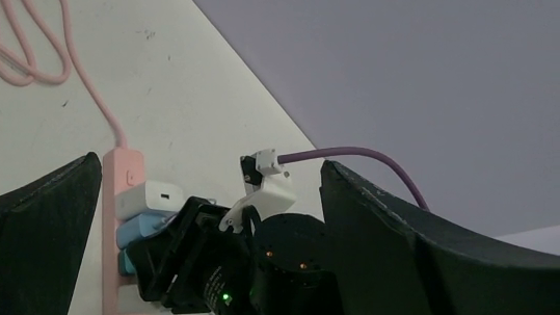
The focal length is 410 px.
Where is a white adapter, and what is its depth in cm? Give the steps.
Pixel: (150, 197)
Opposite edges: (116, 203), (182, 193)
Apparent size = √((182 - 116)² + (203 - 193)²) = 67 px
Real size ≈ 7.4 cm
Depth = focal length · real size / apparent size = 410 · 7.4 / 67 = 45.3 cm
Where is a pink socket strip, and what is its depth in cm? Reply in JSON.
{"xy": [122, 163], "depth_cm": 48.4}
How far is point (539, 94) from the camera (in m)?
0.72
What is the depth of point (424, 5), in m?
0.68
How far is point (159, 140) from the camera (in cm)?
58.3
